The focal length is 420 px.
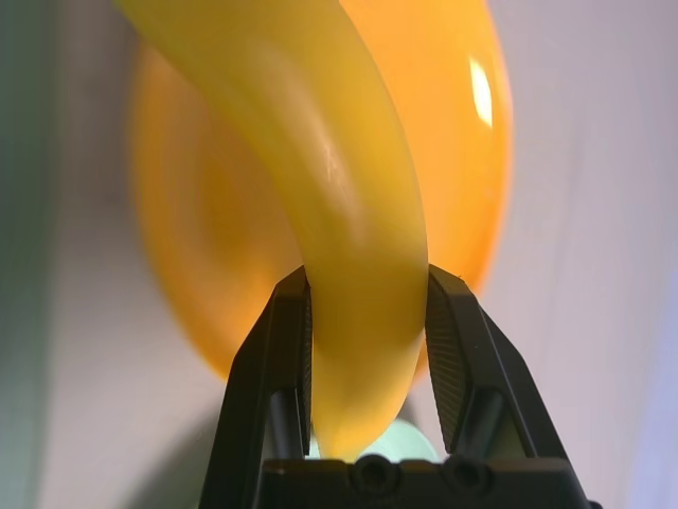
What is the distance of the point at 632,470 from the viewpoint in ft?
1.570

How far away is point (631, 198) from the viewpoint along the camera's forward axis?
35.0 centimetres

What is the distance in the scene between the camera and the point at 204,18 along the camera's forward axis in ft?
0.255

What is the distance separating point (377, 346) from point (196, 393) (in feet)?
0.224

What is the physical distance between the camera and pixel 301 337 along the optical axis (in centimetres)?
8.8

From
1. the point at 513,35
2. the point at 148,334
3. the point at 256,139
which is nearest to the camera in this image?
the point at 256,139

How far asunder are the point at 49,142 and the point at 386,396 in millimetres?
112

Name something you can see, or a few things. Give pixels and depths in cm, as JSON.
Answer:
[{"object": "banana", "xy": [340, 192], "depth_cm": 9.2}]

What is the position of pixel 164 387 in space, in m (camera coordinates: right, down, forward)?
(-0.054, 0.043, 0.132)

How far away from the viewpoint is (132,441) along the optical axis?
0.129m

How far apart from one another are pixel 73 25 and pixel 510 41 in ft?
0.699

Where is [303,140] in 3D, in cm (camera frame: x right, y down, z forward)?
(-0.6, -2.4, 8.7)

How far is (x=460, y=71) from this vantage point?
197 mm

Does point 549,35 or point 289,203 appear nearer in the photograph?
point 289,203

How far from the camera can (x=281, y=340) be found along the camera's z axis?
87 mm

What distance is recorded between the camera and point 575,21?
269 millimetres

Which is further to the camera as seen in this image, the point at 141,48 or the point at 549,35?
the point at 549,35

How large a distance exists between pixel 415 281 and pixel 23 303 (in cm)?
10.0
